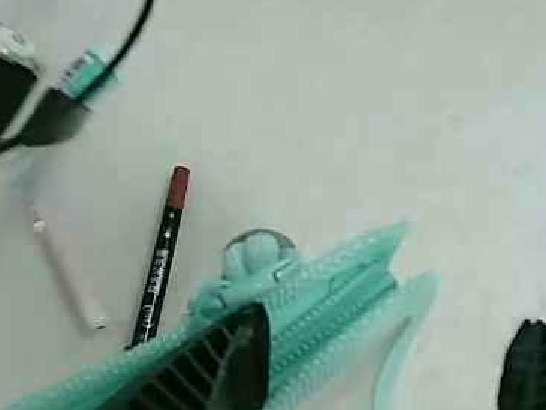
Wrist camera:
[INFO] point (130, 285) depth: 31.5 cm
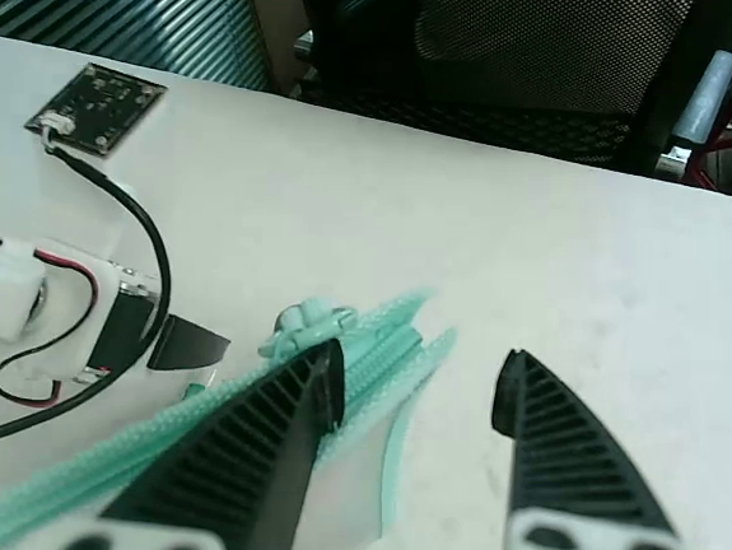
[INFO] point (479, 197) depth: 33.6 cm
